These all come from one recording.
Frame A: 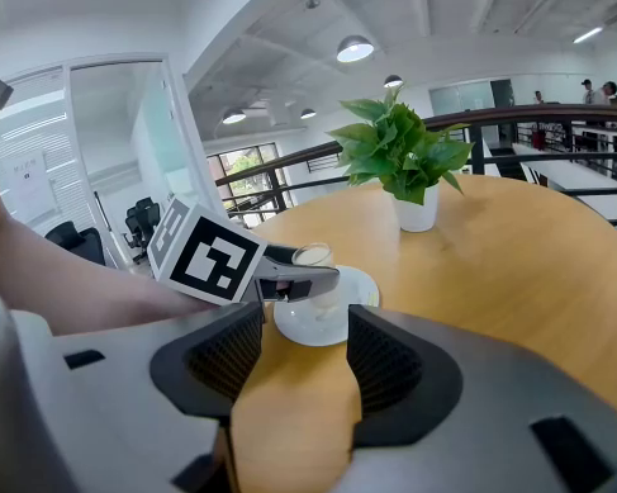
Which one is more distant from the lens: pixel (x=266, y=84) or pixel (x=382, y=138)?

pixel (x=266, y=84)

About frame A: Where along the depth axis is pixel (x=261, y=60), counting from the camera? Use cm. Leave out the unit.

295.0

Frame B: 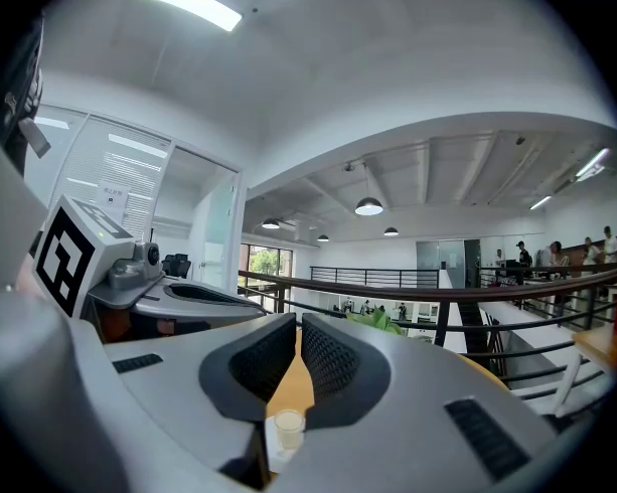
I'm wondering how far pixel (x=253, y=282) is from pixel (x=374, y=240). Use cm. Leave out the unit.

531.3

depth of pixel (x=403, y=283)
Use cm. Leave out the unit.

560.1

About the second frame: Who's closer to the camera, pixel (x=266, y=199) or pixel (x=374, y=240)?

pixel (x=266, y=199)

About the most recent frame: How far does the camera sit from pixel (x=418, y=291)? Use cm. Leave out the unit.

80.2

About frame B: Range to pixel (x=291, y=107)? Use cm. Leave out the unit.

182.8

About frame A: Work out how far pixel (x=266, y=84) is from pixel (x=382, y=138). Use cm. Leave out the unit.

572.1

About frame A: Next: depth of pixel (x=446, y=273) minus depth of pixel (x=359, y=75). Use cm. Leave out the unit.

-410.9

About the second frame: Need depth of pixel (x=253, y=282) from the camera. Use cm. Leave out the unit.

551.1

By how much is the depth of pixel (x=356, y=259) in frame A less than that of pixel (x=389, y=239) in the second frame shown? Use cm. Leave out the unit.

565.1

